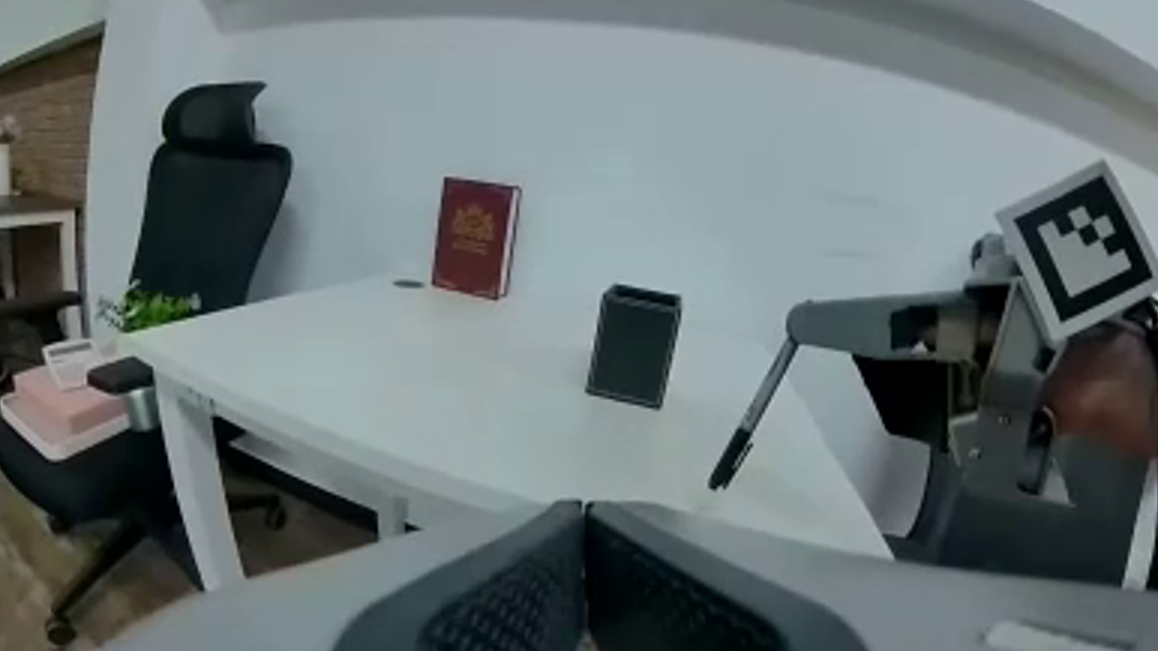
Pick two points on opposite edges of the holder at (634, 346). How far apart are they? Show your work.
Physical size ≈ 8.5 cm
Opposite edges: (596, 339), (673, 353)
Size in the image = √((673 − 596)² + (353 − 339)²) = 78 px
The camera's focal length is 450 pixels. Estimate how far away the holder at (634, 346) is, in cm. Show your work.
Distance from the camera = focal length × physical size ÷ size in the image = 450 × 8.5 ÷ 78 = 49.0 cm
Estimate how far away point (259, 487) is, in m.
1.149
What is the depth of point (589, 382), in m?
0.506
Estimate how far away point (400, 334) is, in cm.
60.1
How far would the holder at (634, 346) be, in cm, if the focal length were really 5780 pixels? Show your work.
Distance from the camera = focal length × physical size ÷ size in the image = 5780 × 8.5 ÷ 78 = 629.9 cm
